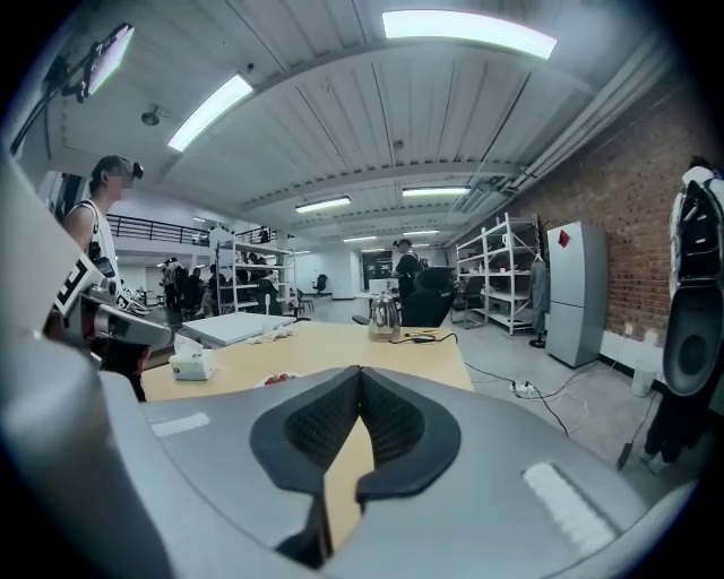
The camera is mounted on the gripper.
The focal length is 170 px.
Input: Which is farther out, the spot at pixel column 283, row 183 or the spot at pixel column 448, row 197?
Output: the spot at pixel column 448, row 197
Input: Going by depth from the camera, is the spot at pixel column 224, row 172 the nearer one relative to the spot at pixel column 458, row 228? Write 1 for yes and 0 for no.
Output: 1
Input: Tell me how far into the scene the spot at pixel column 432, row 149 sits, measured from the camera.
Output: approx. 2.03 m
